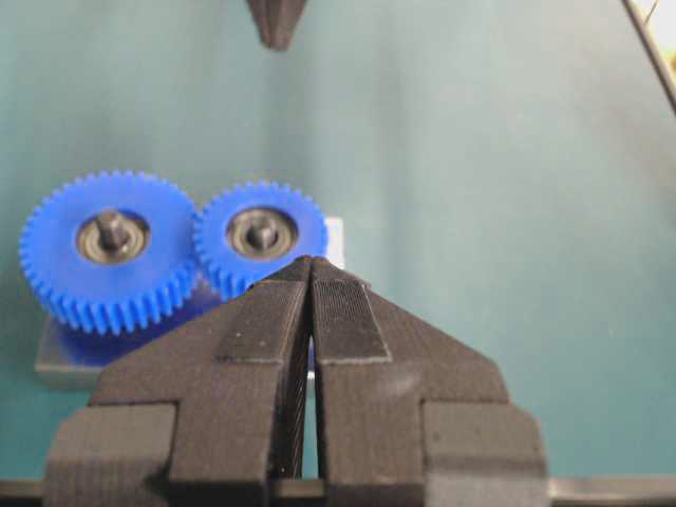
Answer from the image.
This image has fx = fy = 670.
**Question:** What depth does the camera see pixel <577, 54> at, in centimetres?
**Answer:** Roughly 53.5 cm.

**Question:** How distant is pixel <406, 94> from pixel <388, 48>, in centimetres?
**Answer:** approx 5.4 cm

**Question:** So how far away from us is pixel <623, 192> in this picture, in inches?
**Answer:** Pixel <623, 192> sits about 17.6 in away.

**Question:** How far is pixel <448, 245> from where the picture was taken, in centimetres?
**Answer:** Somewhere near 40.6 cm.

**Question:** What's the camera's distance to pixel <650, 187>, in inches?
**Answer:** Somewhere near 17.8 in.

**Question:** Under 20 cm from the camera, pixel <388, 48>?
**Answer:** no

